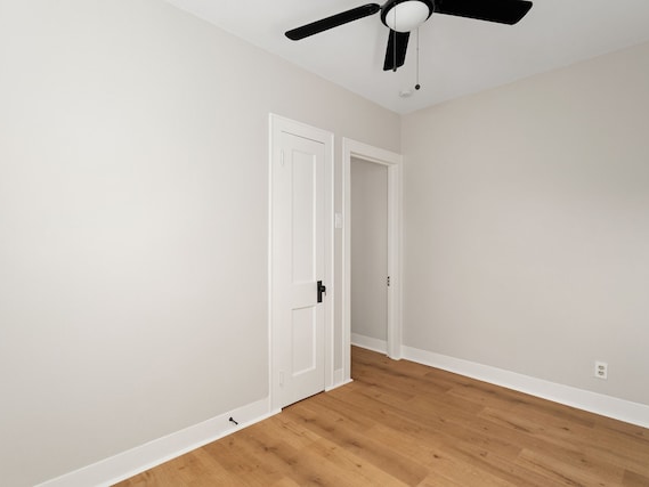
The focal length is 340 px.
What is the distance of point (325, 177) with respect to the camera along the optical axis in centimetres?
306

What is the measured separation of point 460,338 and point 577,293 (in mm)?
1129

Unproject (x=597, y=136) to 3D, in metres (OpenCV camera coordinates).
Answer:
(2.18, -0.86, 2.80)

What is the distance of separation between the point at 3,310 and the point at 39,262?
0.84 ft

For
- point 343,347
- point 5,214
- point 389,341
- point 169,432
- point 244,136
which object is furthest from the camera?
point 389,341

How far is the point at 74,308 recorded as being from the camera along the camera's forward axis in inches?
69.4

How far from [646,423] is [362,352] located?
251 cm

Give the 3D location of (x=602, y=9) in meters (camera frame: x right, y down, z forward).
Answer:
(1.75, -1.47, 2.19)

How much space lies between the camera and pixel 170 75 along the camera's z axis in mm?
2113

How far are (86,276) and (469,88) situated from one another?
3.51 meters

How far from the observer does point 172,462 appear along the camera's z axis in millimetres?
2057

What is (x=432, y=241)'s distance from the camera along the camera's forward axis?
3774 millimetres

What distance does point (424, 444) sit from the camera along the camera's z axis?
7.55ft

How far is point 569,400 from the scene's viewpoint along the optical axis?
9.54 ft

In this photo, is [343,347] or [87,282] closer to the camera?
[87,282]

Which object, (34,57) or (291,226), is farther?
(291,226)

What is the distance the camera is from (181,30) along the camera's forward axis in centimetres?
216

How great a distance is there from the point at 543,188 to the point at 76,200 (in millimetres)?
3490

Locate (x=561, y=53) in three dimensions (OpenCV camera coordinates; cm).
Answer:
(185, -149, 272)

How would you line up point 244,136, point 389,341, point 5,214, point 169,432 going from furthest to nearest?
1. point 389,341
2. point 244,136
3. point 169,432
4. point 5,214

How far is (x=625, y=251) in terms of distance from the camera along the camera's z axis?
8.76 feet

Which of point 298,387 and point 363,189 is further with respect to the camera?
point 363,189

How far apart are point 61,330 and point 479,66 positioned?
350 centimetres
